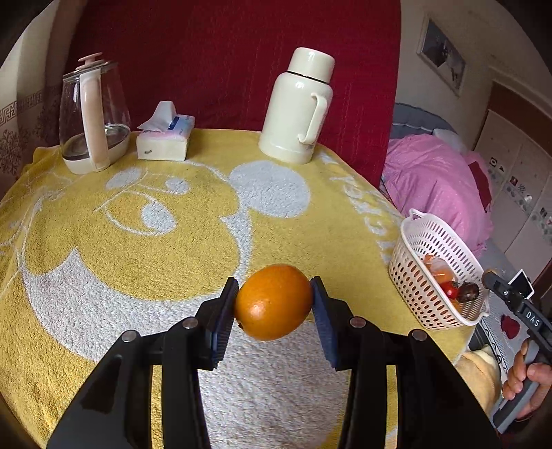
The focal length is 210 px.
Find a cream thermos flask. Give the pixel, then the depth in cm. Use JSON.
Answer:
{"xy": [298, 107], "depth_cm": 34.9}

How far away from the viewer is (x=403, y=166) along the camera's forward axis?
1.173 m

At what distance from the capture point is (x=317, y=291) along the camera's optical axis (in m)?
0.104

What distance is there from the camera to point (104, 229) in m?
0.192

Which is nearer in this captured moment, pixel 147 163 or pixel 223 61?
pixel 147 163

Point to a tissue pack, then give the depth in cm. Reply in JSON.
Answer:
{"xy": [165, 138], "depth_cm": 29.7}

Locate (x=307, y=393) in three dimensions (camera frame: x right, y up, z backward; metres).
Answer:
(0.028, -0.134, -0.132)

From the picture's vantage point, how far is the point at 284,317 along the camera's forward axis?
95 mm

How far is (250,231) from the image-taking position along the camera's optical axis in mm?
253

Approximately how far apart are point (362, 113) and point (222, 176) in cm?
99.4

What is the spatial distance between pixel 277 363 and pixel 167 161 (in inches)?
13.42

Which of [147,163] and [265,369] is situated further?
[147,163]

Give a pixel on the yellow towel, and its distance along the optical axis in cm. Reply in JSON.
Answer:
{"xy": [114, 252], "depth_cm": 17.8}

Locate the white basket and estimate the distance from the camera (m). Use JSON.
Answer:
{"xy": [419, 297], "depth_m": 0.191}

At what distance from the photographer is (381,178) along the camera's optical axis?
1.283 meters

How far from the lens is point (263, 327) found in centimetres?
9.4

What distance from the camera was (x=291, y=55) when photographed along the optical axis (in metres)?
0.710

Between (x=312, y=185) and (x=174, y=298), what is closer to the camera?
(x=174, y=298)

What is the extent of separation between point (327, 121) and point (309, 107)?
2.208ft

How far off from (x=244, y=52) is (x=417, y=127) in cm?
150.5

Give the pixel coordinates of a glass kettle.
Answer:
[94, 117]

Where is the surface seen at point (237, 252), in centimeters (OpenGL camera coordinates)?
(-3.8, -2.6, -22.5)
